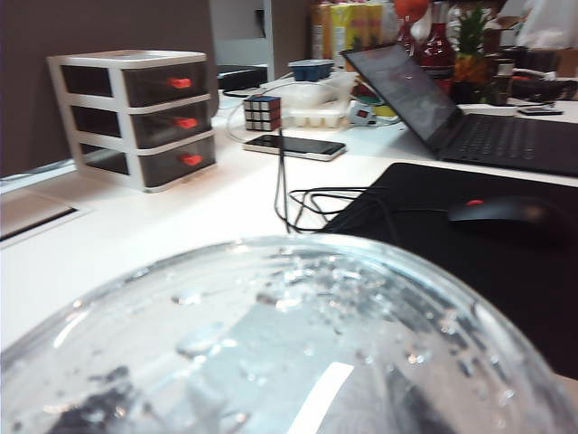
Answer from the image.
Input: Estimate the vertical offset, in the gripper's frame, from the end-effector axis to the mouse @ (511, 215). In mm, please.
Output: 104 down
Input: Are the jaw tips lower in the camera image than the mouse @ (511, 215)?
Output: yes
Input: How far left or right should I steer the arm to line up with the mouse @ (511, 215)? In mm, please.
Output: 206 to the right
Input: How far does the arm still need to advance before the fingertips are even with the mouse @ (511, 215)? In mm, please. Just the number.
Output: 272
